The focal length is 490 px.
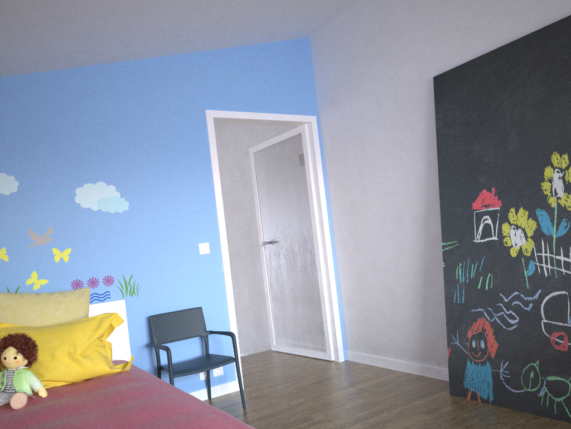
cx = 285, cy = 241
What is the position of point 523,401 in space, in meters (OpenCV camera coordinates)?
(1.28, 0.86, 2.66)

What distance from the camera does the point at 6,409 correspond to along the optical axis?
7.09 ft

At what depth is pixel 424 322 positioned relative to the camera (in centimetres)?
350

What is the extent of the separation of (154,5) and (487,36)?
1.91 meters

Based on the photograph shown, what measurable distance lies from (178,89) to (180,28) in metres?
0.53

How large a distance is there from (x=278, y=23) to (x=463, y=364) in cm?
271

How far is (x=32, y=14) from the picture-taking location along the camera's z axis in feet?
7.86

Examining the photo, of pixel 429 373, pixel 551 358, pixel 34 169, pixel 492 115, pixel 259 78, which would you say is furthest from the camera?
pixel 259 78

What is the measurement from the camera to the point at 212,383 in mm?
3613

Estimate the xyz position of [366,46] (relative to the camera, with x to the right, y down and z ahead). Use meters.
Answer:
(0.61, -1.48, 3.74)

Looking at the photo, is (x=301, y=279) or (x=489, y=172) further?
(x=301, y=279)

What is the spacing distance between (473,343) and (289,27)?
2695mm

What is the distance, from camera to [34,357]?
2278 millimetres

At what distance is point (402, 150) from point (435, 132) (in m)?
0.31

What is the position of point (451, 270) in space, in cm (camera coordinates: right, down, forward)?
(103, 18, 306)

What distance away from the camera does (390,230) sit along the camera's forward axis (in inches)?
146

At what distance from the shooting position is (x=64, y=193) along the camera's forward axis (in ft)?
10.4

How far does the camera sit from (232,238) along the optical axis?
5.95 m

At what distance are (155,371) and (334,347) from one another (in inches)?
62.2

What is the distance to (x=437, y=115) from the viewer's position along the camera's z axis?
3168 millimetres

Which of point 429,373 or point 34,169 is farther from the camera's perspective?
point 429,373

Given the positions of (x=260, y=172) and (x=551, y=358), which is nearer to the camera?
(x=551, y=358)

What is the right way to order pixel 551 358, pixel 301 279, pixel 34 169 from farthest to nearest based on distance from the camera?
pixel 301 279 > pixel 34 169 > pixel 551 358
